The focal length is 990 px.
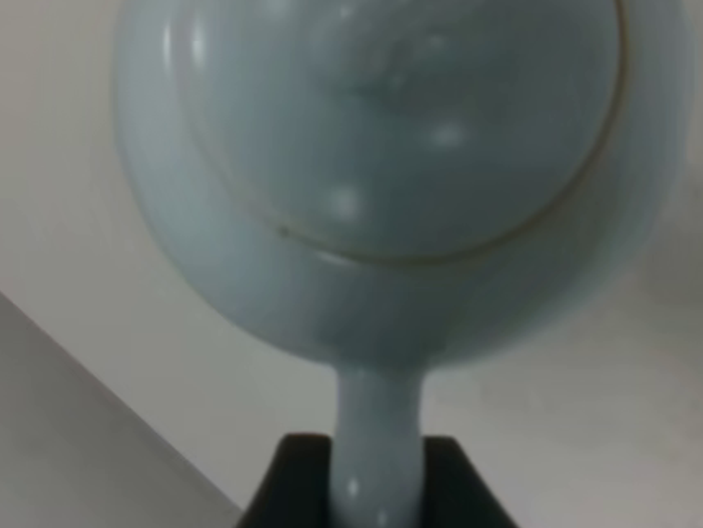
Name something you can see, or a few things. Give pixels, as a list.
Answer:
- unmarked blue porcelain teapot [399, 102]

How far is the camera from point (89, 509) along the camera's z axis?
42.4 centimetres

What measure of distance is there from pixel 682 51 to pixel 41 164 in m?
0.221

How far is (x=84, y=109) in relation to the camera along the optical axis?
1.001 ft

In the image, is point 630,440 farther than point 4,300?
No

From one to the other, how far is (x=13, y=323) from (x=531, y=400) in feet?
0.763

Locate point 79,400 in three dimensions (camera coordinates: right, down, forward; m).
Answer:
(-0.115, 0.058, 0.425)

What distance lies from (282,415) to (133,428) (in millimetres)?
95

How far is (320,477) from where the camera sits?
0.333 ft

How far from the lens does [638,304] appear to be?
24.0 centimetres

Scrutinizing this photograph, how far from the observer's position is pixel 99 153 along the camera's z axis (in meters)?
0.315

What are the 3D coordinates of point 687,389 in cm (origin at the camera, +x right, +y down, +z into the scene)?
(8.2, 3.0, 24.8)

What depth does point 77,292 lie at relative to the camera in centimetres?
37.5

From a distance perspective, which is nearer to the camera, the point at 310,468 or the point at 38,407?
the point at 310,468

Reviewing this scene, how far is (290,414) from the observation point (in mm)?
350

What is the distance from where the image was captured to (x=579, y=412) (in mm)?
272

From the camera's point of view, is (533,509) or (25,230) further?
(25,230)
